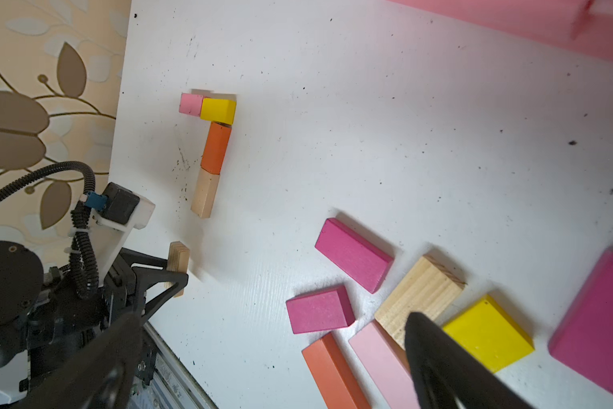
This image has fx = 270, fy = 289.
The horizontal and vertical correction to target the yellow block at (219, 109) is 6.5 centimeters left and 0.6 centimeters up.
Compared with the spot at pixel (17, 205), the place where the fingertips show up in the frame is lower.
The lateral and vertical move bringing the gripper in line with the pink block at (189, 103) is 11.7 centimeters left and 0.3 centimeters up.
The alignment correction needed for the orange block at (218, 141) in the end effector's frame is 6.6 centimeters left and 2.7 centimeters down.
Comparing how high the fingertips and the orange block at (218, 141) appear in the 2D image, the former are lower.
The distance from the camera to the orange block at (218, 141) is 34.7 centimeters.
